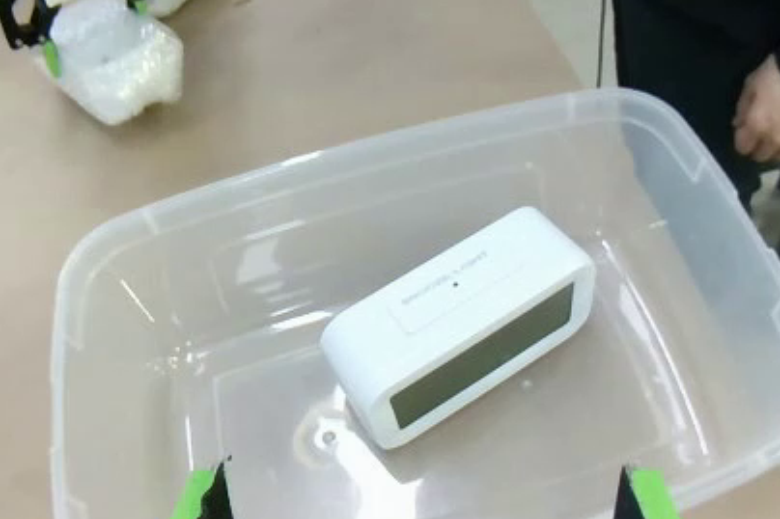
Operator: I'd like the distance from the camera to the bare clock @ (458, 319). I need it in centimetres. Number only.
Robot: 32.0
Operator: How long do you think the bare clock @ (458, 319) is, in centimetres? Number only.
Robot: 13.2
